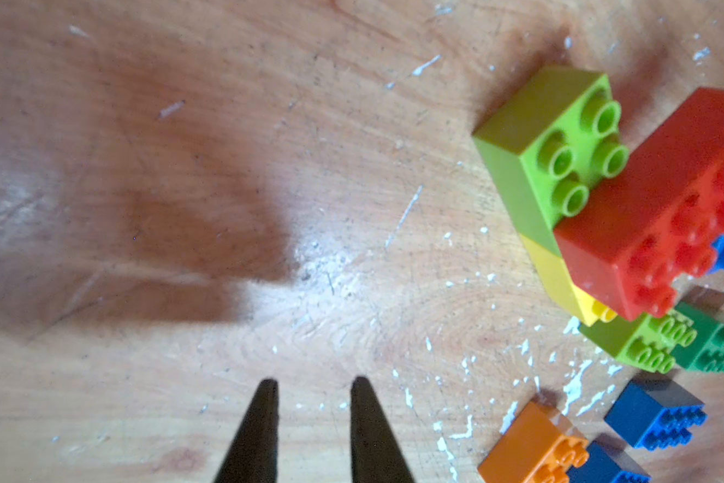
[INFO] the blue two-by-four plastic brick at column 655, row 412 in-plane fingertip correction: 0.206 meters right; 0.123 meters down
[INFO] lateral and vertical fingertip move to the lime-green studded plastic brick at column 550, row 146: 0.065 meters right; 0.052 meters up
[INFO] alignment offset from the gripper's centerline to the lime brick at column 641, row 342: 0.152 meters right; 0.047 meters down
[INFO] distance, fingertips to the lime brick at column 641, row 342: 0.170 meters
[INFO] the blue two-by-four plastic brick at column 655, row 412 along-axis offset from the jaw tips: 0.077 meters
